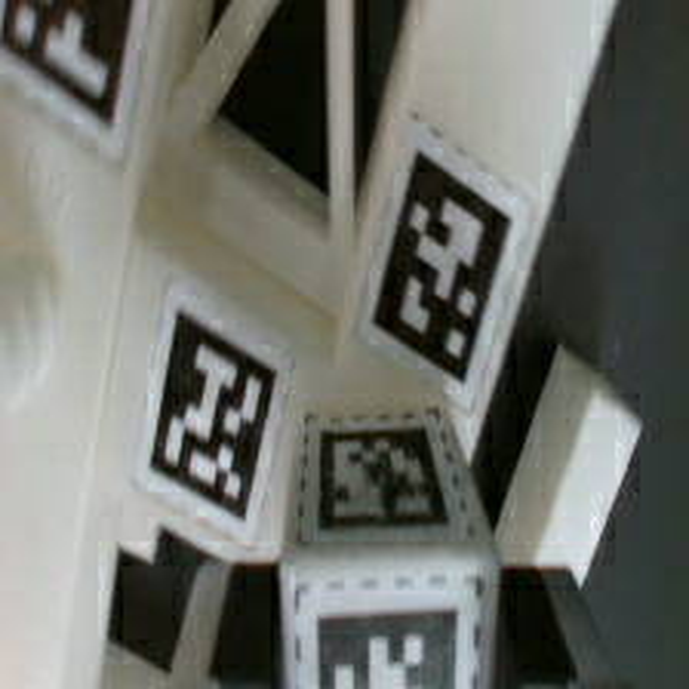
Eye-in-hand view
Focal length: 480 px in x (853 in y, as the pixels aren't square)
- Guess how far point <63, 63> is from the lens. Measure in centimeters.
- ~8.3 cm
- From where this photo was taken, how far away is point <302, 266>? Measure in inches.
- ~3.9 in
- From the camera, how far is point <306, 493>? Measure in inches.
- ~2.9 in
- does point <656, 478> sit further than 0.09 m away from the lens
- yes
